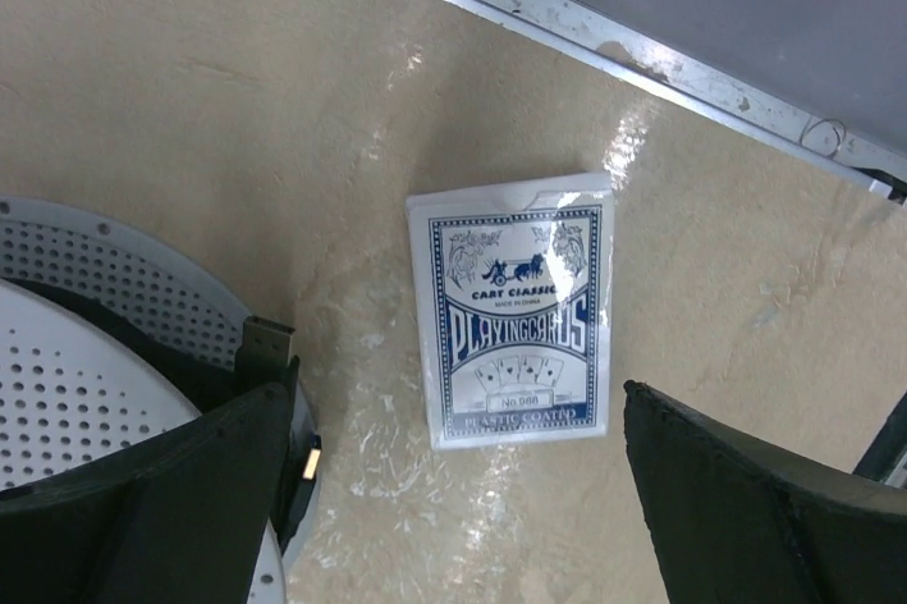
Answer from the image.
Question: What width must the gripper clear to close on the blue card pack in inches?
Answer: 2.5 in

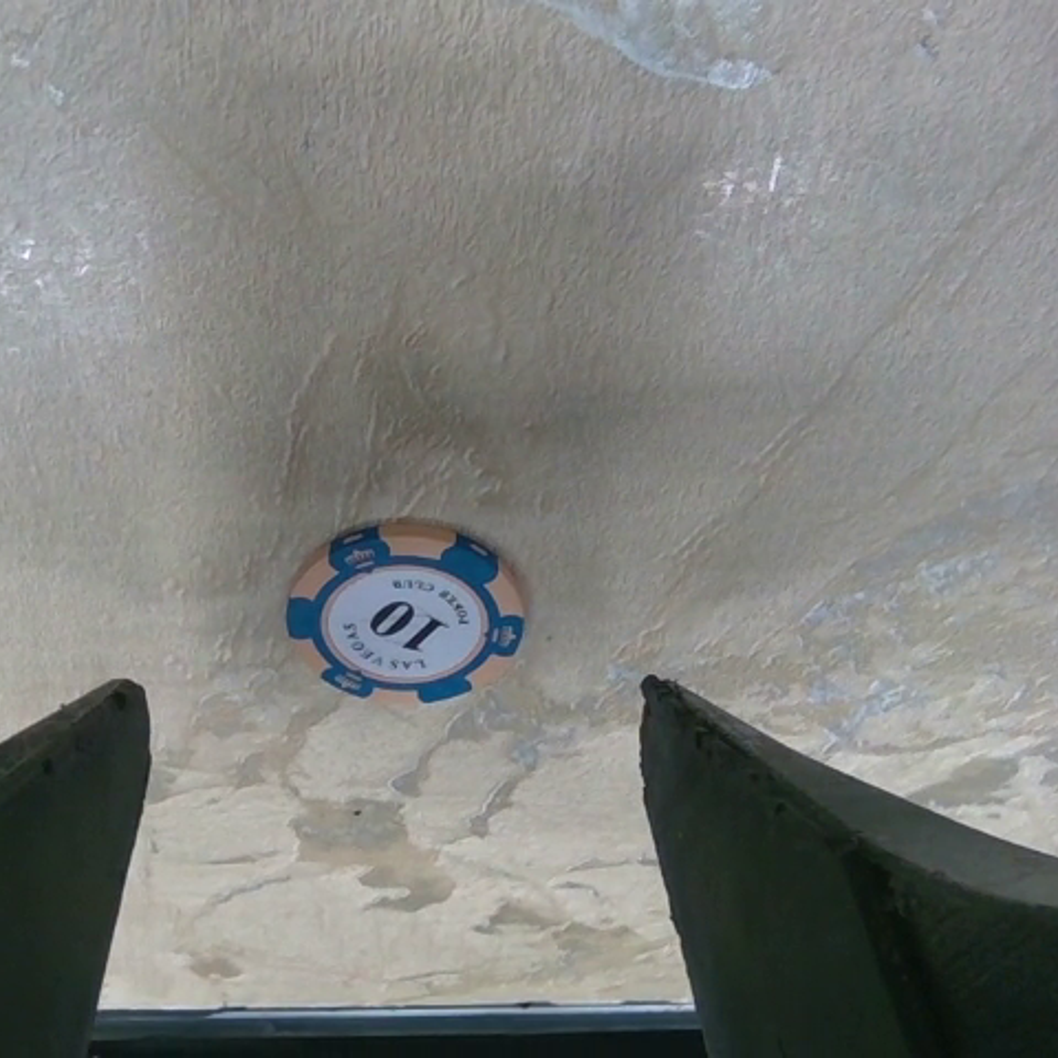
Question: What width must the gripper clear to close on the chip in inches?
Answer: 1.5 in

